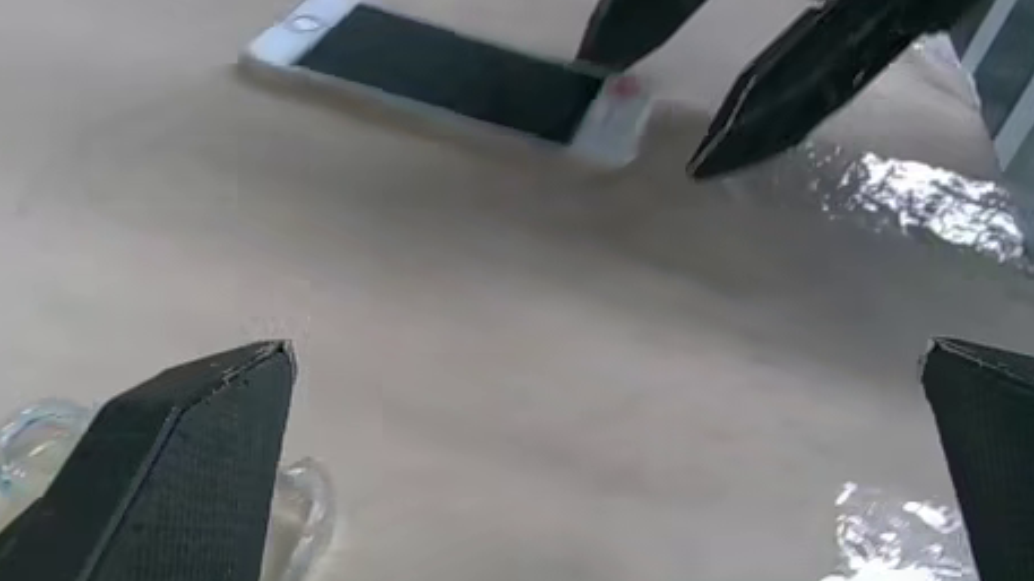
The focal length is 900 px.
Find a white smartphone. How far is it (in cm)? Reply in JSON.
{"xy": [383, 55], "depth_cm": 28.0}
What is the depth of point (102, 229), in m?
0.206
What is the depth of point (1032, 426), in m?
0.080
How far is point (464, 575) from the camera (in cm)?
15.6
